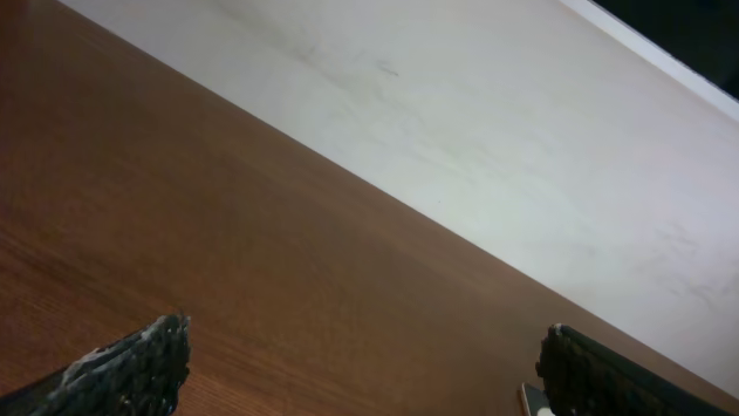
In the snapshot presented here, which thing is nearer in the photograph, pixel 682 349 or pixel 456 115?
pixel 456 115

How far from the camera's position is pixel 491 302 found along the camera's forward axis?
1.746 feet

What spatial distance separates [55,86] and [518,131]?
23.58 inches

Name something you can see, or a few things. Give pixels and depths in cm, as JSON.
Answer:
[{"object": "pale wall", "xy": [488, 125], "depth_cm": 58.4}]

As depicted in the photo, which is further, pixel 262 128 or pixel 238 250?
pixel 262 128

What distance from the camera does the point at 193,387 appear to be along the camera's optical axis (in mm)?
243

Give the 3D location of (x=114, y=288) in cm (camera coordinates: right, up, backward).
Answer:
(-18.1, -5.7, -26.9)

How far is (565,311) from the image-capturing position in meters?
0.640

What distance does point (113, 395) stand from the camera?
0.224 feet

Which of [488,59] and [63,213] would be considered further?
[488,59]

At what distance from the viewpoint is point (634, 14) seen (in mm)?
538

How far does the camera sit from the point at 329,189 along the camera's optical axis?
556 millimetres

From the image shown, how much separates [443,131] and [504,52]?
141mm

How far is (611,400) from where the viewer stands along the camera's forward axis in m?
0.073

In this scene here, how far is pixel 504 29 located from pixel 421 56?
0.120 meters

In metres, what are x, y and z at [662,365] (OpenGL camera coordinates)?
(0.523, -0.280, -0.668)

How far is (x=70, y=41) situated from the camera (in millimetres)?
512

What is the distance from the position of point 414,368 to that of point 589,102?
0.457 metres
